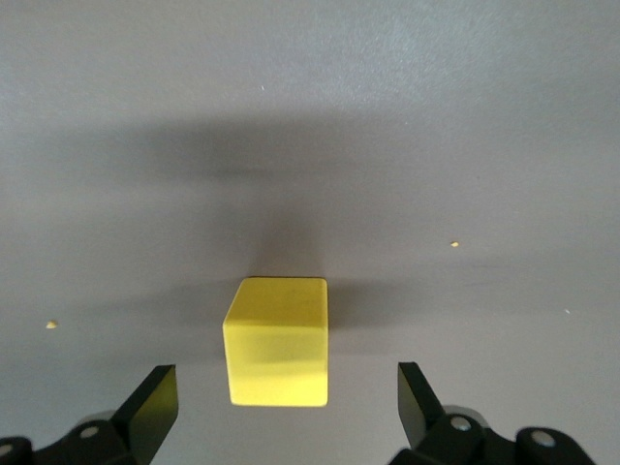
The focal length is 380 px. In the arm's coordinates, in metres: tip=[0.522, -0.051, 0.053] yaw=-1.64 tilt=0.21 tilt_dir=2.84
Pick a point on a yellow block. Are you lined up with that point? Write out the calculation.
Yellow block: at (276, 319)
Spot straight below the gripper: (291, 346)
Offset right in the image ≈ -0.007 m
Offset up in the image ≈ 0.012 m
Image right, in the arm's axes = (cos(yaw), sin(yaw)) = (cos(-1.64), sin(-1.64)) = (-0.069, -0.998)
Image up, in the arm's axes = (-sin(yaw), cos(yaw)) = (0.998, -0.069)
Move = offset right × image right + offset up × image up = -0.007 × (-0.069, -0.998) + 0.012 × (0.998, -0.069) = (0.012, 0.006) m
Goal = tip + move = (0.522, -0.051) + (0.012, 0.006) = (0.534, -0.045) m
Distance to move = √(0.012² + 0.006²) = 0.013 m
Lined up (within 0.02 m)? 0.013 < 0.02, so yes
